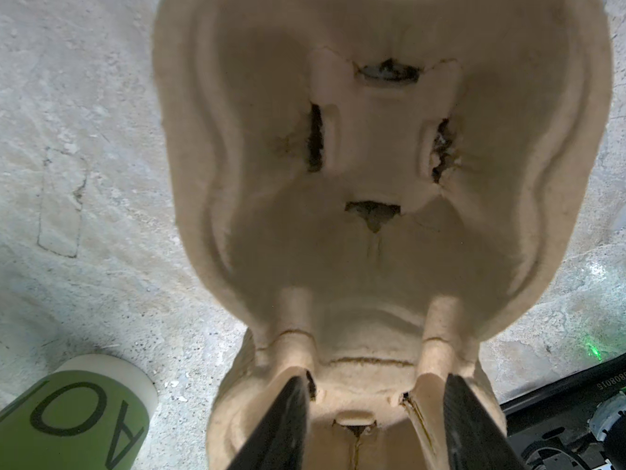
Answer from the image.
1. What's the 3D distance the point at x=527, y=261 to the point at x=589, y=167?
approximately 2.8 centimetres
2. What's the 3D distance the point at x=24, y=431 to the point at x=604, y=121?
approximately 25.3 centimetres
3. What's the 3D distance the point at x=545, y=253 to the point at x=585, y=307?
approximately 13.8 centimetres
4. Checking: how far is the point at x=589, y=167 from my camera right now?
approximately 6.7 centimetres
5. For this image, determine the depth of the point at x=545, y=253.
approximately 7.7 centimetres
